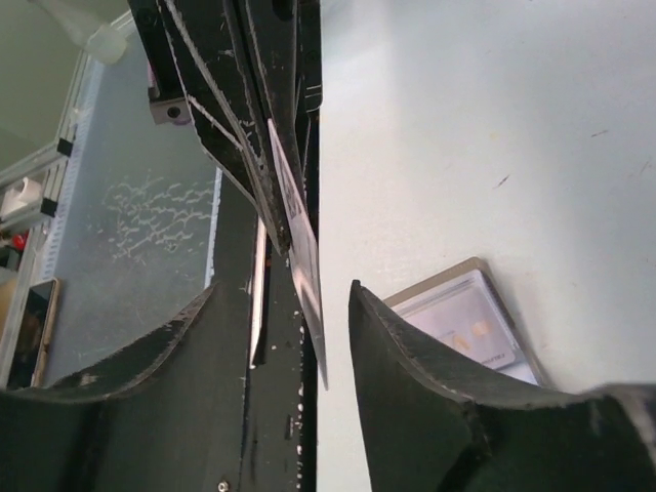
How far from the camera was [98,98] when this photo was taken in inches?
30.93

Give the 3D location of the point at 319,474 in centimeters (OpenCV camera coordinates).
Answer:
(-0.7, 18.2, 35.1)

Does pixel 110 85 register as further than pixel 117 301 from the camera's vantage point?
Yes

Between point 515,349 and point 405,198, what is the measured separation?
0.515ft

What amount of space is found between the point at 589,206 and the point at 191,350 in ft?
1.041

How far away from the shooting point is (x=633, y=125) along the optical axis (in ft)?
1.080

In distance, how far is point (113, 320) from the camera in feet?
1.763

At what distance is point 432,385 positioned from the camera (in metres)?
0.074

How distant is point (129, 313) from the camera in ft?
1.730

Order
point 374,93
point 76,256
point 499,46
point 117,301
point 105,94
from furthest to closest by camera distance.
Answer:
point 105,94 > point 76,256 > point 117,301 > point 374,93 > point 499,46

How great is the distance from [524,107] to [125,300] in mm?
483

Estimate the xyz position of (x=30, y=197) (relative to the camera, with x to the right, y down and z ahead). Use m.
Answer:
(-0.537, -0.088, 0.750)

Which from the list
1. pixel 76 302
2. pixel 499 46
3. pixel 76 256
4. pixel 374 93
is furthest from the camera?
pixel 76 256

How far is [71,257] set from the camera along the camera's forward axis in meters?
0.640

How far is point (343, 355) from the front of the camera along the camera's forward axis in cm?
37.6

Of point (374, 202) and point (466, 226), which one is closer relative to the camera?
point (466, 226)

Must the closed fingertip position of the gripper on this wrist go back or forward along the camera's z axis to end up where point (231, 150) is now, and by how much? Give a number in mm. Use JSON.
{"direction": "forward", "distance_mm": 34}

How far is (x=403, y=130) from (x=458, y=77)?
68 mm

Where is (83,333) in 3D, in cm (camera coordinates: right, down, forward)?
(-32.5, 11.7, 56.0)

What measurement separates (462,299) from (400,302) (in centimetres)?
4.7

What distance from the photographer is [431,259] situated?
1.206ft

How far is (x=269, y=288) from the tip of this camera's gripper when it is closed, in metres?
0.292

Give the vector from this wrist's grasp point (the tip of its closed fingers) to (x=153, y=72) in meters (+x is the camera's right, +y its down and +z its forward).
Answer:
(-0.060, -0.091, 0.033)

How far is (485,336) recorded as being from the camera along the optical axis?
1.015ft

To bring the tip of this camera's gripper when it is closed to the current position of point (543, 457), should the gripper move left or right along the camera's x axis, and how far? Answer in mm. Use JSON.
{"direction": "right", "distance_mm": 35}

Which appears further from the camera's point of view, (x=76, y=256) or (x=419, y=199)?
(x=76, y=256)

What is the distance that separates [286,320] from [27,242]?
23.75 inches
